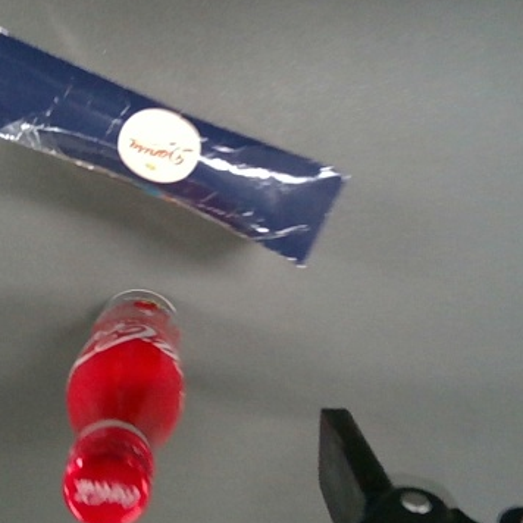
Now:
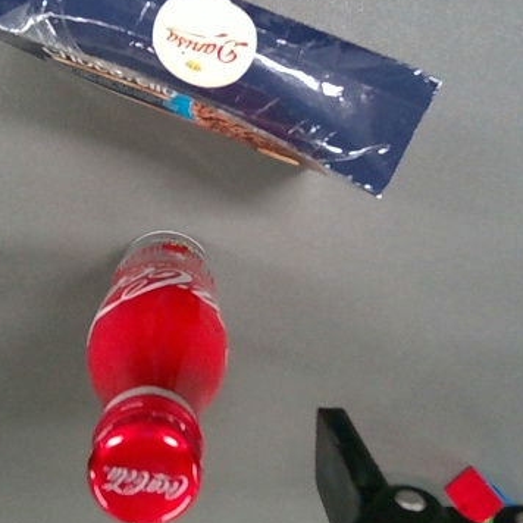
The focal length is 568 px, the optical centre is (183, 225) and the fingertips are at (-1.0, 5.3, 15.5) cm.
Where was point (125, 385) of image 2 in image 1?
[95, 419]
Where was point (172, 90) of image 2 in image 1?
[136, 182]
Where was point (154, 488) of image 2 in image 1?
[115, 499]
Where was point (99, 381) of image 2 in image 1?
[75, 416]
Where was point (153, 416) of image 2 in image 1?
[115, 444]
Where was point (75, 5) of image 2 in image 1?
[59, 120]
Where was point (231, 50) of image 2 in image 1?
[179, 155]
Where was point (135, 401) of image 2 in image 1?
[101, 432]
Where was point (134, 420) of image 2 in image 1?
[99, 447]
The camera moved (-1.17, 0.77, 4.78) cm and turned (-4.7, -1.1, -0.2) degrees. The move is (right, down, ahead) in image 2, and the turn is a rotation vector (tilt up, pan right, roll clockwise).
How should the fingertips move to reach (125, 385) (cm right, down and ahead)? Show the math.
In image 1: (95, 419)
Lens distortion: small, but the parallax is too slight for a reliable depth
Depth ≈ 16.7 cm
Right of the camera = (x − centre x) × depth ÷ focal length = (125 − 183) × 16.7 ÷ 568 = -1.7 cm
Down from the camera = (y − centre y) × depth ÷ focal length = (385 − 225) × 16.7 ÷ 568 = 4.7 cm
From the fingertips = (right, down, depth) − fingertips = (-1.7, 4.7, 16.7) − (-1.0, 5.3, 15.5) = (-0.7, -0.6, 1.2) cm
Would closing now pinch that exact spot? maybe
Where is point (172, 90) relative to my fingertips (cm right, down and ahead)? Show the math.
In image 1: (136, 182)
Lens distortion: small
Without the rotation = (136, 182) rotated by (4.7, 1.1, 0.2) degrees = (147, 135)
Shift in y = 135 − 90 = 45 px
Pixels from centre = 135 − 225 = -90 px
Depth = (focal length × move down − pixels from centre × move ahead) ÷ shift = (568 × 0.77 − (-90) × 4.78) ÷ 45 = (437.36 − (-430.2)) ÷ 45 = 867.56 ÷ 45 = 19.3 cm
Right of the camera = (x − centre x) × depth ÷ focal length = (172 − 183) × 19.3 ÷ 568 = -0.4 cm
Down from the camera = (y − centre y) × depth ÷ focal length = (90 − 225) × 19.3 ÷ 568 = -4.6 cm
From the fingertips = (right, down, depth) − fingertips = (-0.4, -4.6, 19.3) − (-1.0, 5.3, 15.5) = (0.6, -9.9, 3.8) cm
Would closing now pinch that exact spot? no
